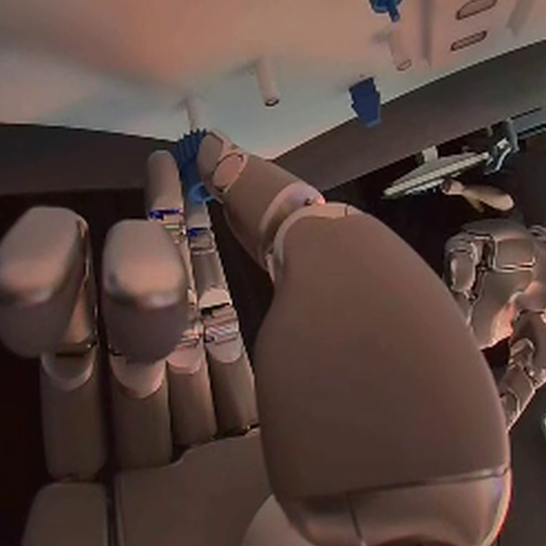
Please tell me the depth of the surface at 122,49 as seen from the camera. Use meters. About 0.090 m from the camera.
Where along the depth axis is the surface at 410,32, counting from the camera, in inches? 5.3 in.
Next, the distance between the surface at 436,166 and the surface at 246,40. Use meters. It comes to 1.626 m.
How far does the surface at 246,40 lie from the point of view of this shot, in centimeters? The surface at 246,40 sits about 11.4 cm away.
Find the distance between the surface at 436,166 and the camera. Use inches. The surface at 436,166 sits about 56.0 in away.
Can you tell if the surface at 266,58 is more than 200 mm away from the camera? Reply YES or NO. NO
